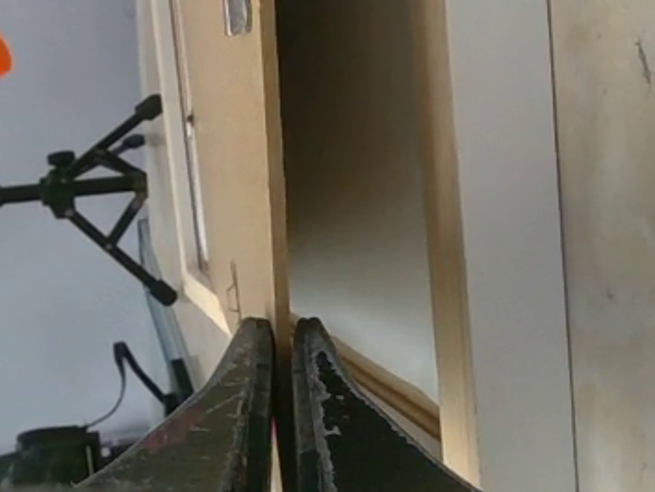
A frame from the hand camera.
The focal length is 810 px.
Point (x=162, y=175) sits 606 mm from the camera.
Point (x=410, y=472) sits 81 mm from the camera.
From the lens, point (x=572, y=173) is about 142 mm away.
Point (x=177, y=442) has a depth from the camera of 89 mm.
